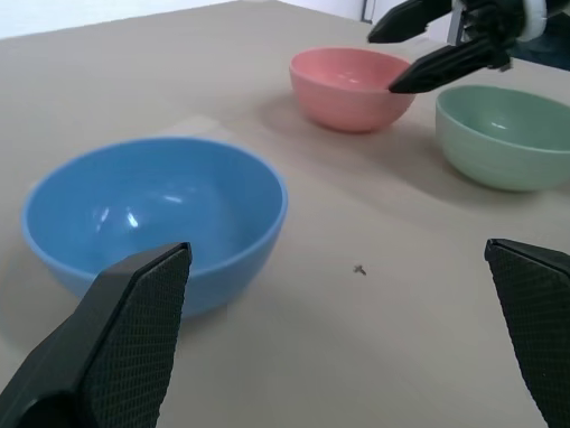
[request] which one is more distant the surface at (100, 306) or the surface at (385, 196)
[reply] The surface at (385, 196).
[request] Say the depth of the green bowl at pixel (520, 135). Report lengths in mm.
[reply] Approximately 390 millimetres.
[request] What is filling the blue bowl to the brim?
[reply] Nothing is filling the blue bowl, as it looks empty.
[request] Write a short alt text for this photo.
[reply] Three colourful bowls sit on a pale tabletop, with dark gripper jaws in the foreground and another gripper reaching in from the upper right.
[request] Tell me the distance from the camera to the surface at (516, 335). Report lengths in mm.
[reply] Approximately 89 millimetres.
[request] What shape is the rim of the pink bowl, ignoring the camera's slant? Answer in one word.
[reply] Round
